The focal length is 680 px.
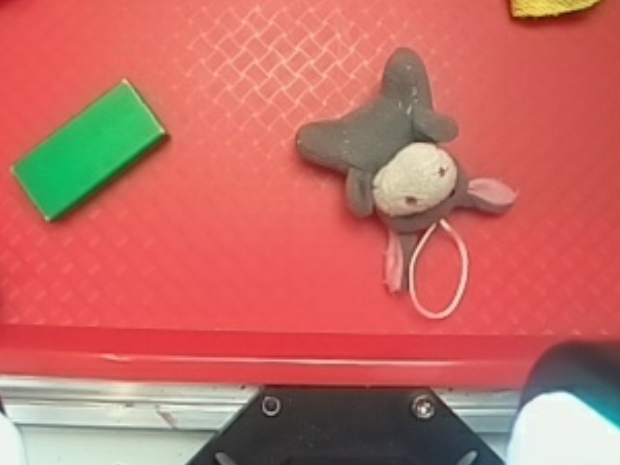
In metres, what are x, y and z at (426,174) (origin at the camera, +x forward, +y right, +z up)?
(0.265, 0.045, 0.022)

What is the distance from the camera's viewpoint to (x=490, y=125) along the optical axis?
0.307 meters

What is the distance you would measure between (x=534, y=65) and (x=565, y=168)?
1.90 inches

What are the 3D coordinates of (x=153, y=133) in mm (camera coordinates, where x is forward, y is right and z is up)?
(282, -65, 41)

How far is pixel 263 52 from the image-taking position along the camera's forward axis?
301 millimetres

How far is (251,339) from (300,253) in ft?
0.141

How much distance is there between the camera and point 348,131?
27.9cm

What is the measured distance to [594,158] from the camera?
0.310 metres

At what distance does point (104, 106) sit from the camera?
0.921ft

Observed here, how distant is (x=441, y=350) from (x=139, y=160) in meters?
0.151

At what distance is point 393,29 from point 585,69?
0.291 feet

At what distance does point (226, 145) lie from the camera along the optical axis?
11.79 inches

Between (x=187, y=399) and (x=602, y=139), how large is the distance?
0.218 metres

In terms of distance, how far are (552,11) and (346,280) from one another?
0.148m

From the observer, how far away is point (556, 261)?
30.9 centimetres

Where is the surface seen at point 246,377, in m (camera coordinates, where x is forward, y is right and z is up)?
(0.290, -0.026, -0.060)

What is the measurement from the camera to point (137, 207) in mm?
297

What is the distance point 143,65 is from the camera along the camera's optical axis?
0.974 ft
